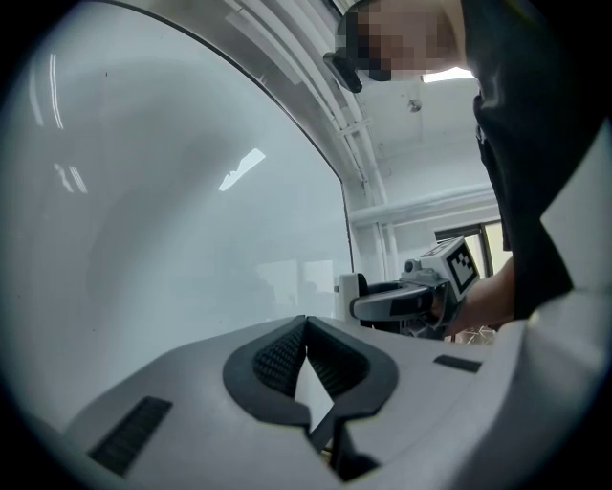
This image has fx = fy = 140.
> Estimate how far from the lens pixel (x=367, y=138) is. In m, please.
~1.43 m
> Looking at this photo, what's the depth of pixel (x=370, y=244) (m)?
~2.17 m
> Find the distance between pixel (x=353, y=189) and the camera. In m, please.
~2.26 m
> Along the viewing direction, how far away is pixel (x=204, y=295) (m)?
~0.14 m
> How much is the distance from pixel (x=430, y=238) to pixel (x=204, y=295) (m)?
~2.52 m
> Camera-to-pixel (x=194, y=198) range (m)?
~0.14 m
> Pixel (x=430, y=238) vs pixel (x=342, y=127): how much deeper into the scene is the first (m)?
~0.43 m
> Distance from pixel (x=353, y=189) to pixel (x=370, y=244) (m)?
~0.96 m
